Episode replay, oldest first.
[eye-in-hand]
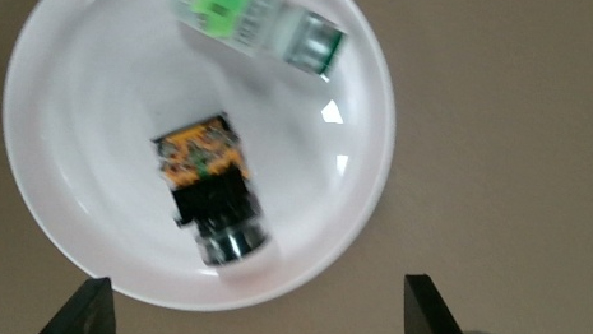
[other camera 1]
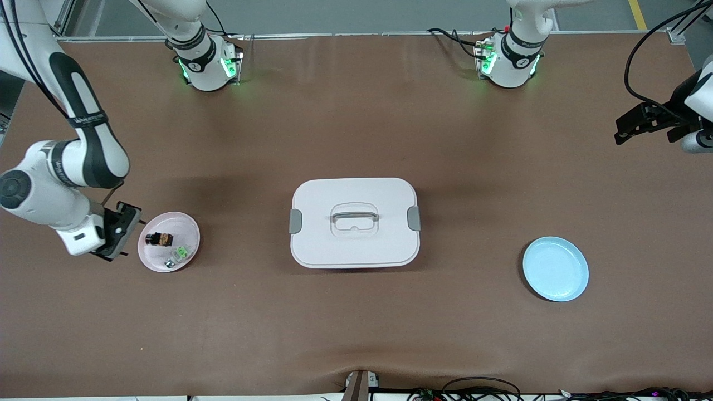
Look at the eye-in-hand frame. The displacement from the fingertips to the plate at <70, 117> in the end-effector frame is ninety-nine millimetres to the left, forty-three millimetres up and ninety millimetres forward.
